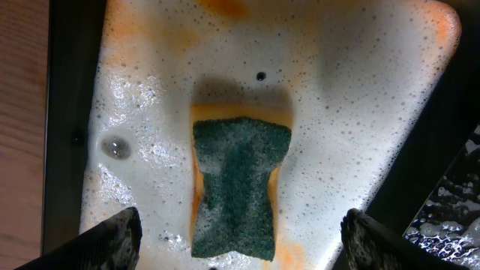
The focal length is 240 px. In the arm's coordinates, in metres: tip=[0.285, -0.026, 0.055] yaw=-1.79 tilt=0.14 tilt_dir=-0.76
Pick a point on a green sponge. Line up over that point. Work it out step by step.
Green sponge: at (238, 180)
Where the gripper would land: (235, 175)
Error right in the image: about 0.002 m
Error up in the image: about -0.003 m
Image right, in the arm's axes = (cos(yaw), sin(yaw)) = (cos(-1.79), sin(-1.79)) = (-0.217, -0.976)
Image up, in the arm's axes = (-sin(yaw), cos(yaw)) = (0.976, -0.217)
Move = error right * image right + error up * image up = 0.002 * (-0.217, -0.976) + (-0.003) * (0.976, -0.217) = (-0.003, -0.001) m
New position = tip + move = (0.285, -0.026) + (-0.003, -0.001) = (0.282, -0.027) m
Distance to move = sqrt((-0.003)^2 + (-0.001)^2) = 0.003 m
Lined up before the move (within 0.02 m)? 0.003 < 0.02, so yes
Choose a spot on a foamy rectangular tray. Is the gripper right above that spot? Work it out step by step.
Foamy rectangular tray: at (66, 121)
Where the gripper would land: (235, 175)
Error right in the image: about -0.098 m
Error up in the image: about 0.023 m
Image right, in the arm's axes = (cos(yaw), sin(yaw)) = (cos(-1.79), sin(-1.79)) = (-0.217, -0.976)
Image up, in the arm's axes = (-sin(yaw), cos(yaw)) = (0.976, -0.217)
Move = error right * image right + error up * image up = -0.098 * (-0.217, -0.976) + 0.023 * (0.976, -0.217) = (0.044, 0.091) m
New position = tip + move = (0.285, -0.026) + (0.044, 0.091) = (0.329, 0.065) m
Distance to move = sqrt(0.044^2 + 0.091^2) = 0.101 m
Lined up (within 0.02 m)? 0.101 >= 0.02, so no
